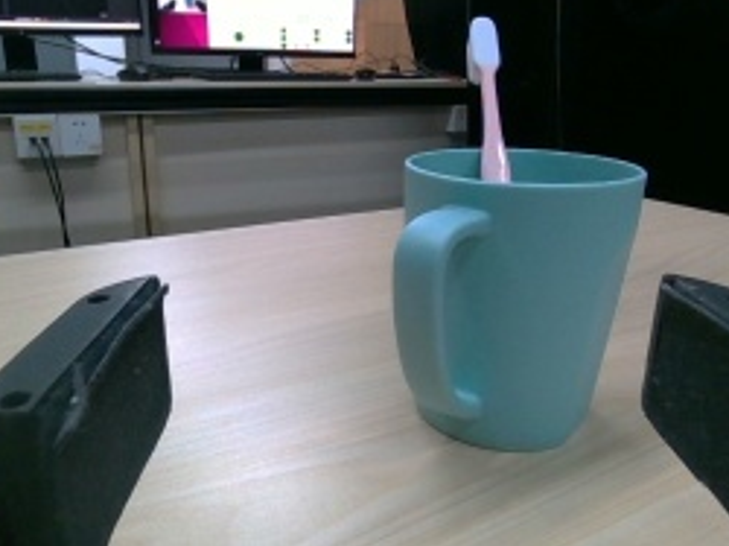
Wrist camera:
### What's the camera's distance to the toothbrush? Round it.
28 cm

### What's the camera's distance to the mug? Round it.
20 cm

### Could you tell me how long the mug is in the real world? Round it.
12 cm

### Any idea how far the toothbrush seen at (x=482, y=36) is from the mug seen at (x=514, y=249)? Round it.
13 cm

